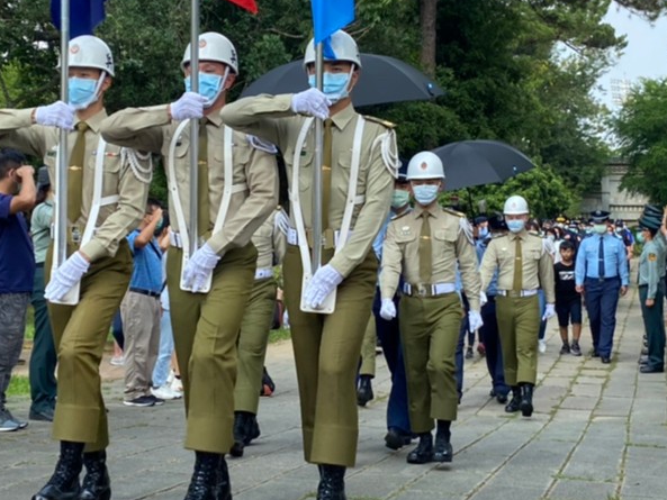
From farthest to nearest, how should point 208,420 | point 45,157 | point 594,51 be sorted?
point 594,51 → point 45,157 → point 208,420

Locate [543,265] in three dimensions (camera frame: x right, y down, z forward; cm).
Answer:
(225, 16, 1413)

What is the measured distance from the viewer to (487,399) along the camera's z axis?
13.8 m

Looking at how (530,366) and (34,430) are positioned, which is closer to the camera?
(34,430)

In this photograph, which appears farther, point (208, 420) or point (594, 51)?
point (594, 51)

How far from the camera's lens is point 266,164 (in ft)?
21.5

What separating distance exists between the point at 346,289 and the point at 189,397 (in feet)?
2.93

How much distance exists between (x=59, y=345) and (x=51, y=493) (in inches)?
26.6

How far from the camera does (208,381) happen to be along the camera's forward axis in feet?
19.5

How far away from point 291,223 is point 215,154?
0.58m

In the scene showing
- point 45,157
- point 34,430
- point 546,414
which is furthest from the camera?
point 546,414

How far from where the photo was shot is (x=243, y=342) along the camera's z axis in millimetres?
8793

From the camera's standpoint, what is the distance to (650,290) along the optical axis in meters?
17.9

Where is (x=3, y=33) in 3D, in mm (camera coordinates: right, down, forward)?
(-7521, -4955, 29712)

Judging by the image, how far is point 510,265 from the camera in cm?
1318

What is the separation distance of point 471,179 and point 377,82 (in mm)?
4922

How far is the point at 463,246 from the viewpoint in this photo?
11069 millimetres

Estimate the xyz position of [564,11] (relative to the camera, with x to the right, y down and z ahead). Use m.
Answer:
(6.68, -6.91, 37.84)

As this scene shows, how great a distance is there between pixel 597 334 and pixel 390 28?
51.9ft

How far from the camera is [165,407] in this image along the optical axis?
11793mm

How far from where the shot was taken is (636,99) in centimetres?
7695

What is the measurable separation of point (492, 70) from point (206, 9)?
11.7m

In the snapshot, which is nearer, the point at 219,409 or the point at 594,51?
the point at 219,409
